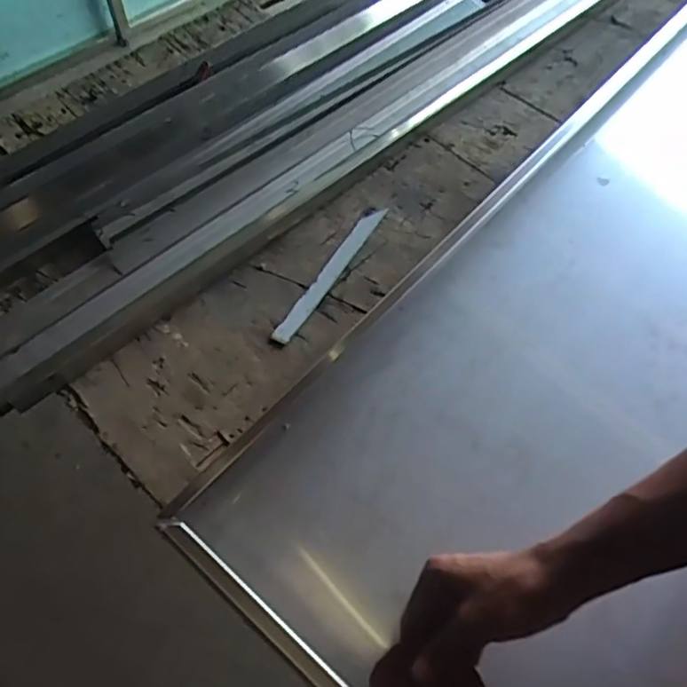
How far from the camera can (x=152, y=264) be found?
0.663 meters

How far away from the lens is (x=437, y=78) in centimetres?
84.0

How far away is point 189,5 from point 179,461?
2236 millimetres

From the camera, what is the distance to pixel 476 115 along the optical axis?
2.674ft

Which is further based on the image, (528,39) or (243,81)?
(528,39)

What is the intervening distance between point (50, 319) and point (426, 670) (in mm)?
473

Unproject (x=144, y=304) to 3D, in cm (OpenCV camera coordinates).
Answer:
(-21.1, -4.1, 64.6)

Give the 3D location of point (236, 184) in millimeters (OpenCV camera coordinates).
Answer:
(-126, -188, 720)

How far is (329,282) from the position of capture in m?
0.679

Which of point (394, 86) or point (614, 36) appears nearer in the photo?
point (394, 86)

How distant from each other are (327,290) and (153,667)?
0.916 metres

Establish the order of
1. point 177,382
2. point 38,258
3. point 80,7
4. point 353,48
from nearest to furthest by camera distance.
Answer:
point 177,382 < point 38,258 < point 353,48 < point 80,7

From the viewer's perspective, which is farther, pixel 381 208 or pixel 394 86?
pixel 394 86

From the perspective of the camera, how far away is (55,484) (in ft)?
4.697

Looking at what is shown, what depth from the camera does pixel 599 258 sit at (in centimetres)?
72.5

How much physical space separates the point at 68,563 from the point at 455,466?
1.150 metres

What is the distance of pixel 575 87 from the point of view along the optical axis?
854mm

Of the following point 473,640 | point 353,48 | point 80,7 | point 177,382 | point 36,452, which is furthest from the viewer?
point 80,7

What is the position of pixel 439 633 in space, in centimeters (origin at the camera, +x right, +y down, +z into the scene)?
(6.8, 20.5, 43.2)

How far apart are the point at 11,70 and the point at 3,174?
5.026 ft

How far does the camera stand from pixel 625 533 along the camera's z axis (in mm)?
407

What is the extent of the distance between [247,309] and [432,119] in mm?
370

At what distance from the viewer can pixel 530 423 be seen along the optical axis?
1.934ft
